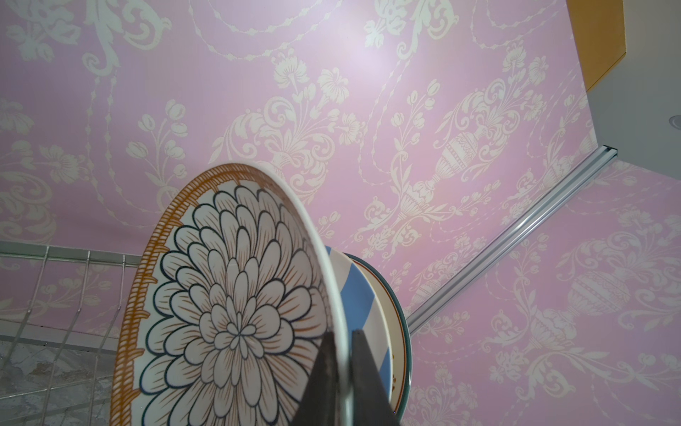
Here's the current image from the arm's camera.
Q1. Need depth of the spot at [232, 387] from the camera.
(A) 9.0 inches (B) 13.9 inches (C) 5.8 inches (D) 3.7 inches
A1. (C) 5.8 inches

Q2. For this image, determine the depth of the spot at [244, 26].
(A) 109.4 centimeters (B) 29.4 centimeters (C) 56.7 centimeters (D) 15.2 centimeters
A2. (B) 29.4 centimeters

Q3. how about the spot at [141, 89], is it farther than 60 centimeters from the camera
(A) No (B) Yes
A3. (A) No

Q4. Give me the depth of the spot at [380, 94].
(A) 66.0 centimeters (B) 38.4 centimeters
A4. (B) 38.4 centimeters

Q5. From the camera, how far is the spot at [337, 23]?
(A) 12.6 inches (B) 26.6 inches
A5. (A) 12.6 inches

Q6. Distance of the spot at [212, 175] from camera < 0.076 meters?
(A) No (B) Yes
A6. (A) No

